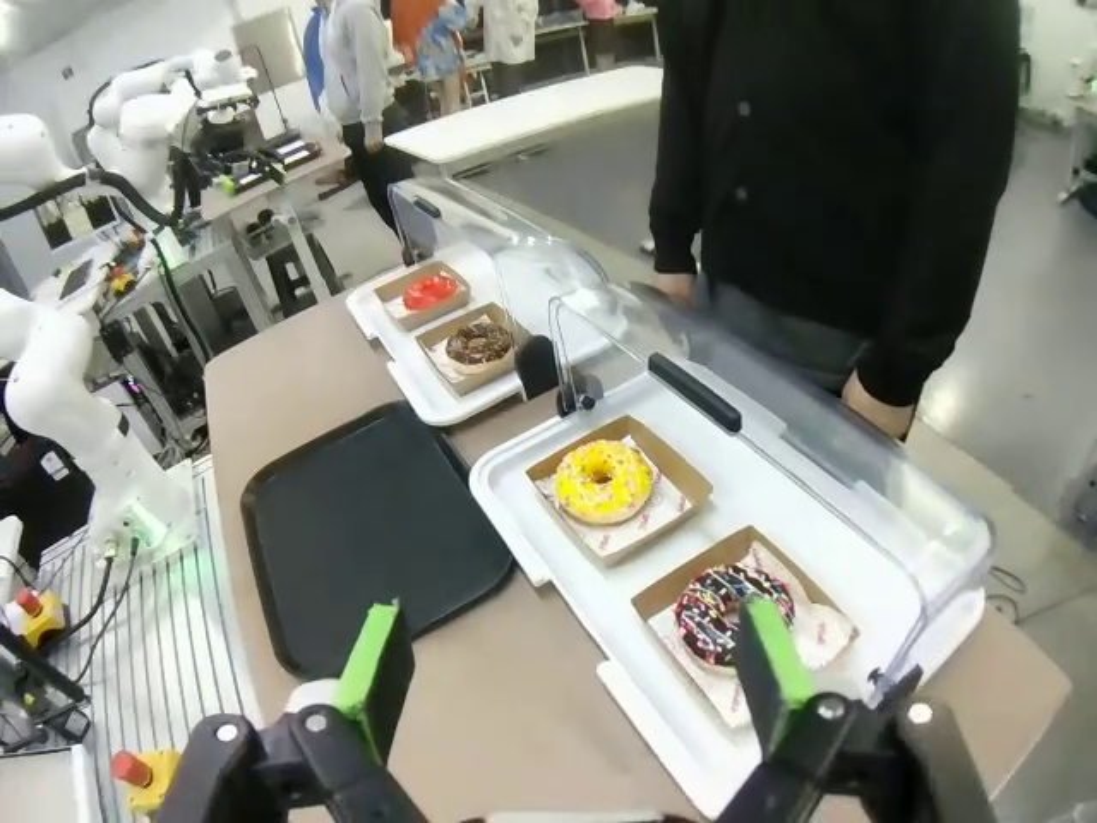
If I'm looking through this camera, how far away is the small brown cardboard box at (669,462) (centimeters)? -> ~60.2 centimeters
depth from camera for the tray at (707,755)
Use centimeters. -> ~40.1 centimeters
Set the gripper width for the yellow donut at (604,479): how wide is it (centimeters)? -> ~9.2 centimeters
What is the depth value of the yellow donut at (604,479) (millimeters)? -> ~613 millimeters
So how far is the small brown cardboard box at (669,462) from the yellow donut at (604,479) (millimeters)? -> ~67 millimeters
